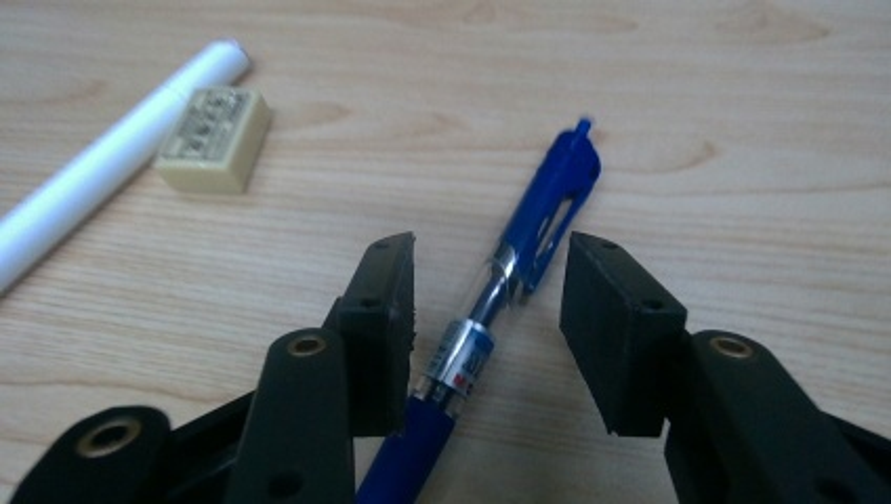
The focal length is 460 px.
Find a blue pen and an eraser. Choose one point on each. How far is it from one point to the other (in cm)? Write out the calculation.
Blue pen: pixel (505, 278), depth ≈ 11.3 cm
Eraser: pixel (215, 139), depth ≈ 13.1 cm
Difference in the image plane ≈ 9.0 cm
Depth difference = 13.1 - 11.3 = 1.8 cm
Total distance = √(difference in the image plane² + depth difference²) = √(9.0² + 1.8²) = 9.2 cm
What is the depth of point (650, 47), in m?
0.163
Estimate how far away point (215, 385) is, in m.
0.109
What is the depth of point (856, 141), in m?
0.139
